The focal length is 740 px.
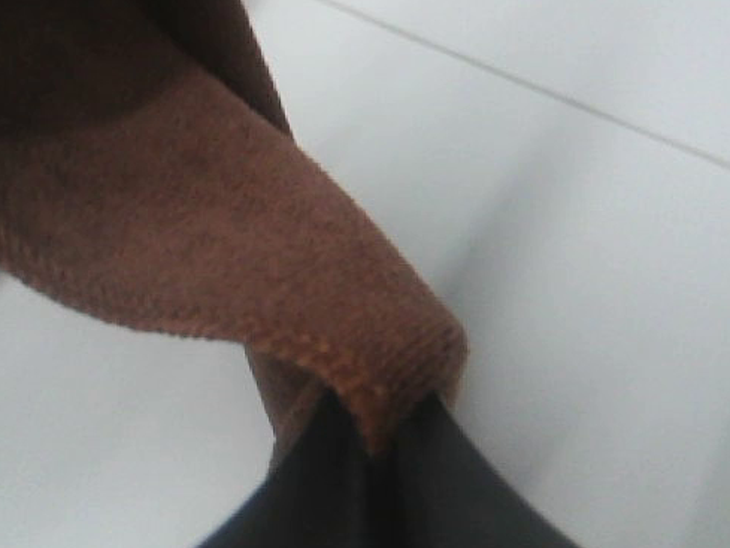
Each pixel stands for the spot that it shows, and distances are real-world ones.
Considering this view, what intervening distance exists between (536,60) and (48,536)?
15.73 inches

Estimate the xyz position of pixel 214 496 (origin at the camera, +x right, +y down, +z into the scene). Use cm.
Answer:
(-7.4, 10.9, 38.0)

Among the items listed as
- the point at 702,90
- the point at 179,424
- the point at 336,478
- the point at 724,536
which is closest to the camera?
the point at 336,478

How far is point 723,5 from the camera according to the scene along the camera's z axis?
1.654ft

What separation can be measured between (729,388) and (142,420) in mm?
301

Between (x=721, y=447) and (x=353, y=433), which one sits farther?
(x=721, y=447)

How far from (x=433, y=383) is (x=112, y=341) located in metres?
0.352

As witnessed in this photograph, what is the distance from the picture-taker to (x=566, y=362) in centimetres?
39.6

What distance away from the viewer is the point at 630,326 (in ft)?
1.317

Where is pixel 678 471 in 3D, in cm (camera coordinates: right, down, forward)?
(15.0, 9.4, 36.6)

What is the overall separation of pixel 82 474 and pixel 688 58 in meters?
0.442

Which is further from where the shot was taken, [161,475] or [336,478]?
[161,475]

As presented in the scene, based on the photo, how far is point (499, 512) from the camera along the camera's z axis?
77 mm

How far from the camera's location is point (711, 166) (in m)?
0.443

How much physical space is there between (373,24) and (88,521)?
361 mm

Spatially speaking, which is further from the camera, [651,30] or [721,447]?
[651,30]

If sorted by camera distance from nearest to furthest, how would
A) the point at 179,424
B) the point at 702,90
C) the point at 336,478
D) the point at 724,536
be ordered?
the point at 336,478 → the point at 724,536 → the point at 179,424 → the point at 702,90

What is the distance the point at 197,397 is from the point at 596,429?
206 millimetres

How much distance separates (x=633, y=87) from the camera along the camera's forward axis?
18.83 inches

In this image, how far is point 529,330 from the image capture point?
0.405 metres

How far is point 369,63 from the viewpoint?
0.505 metres

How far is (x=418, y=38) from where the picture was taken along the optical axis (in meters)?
0.515

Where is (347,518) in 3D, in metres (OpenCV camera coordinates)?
(-0.002, 0.024, 0.077)
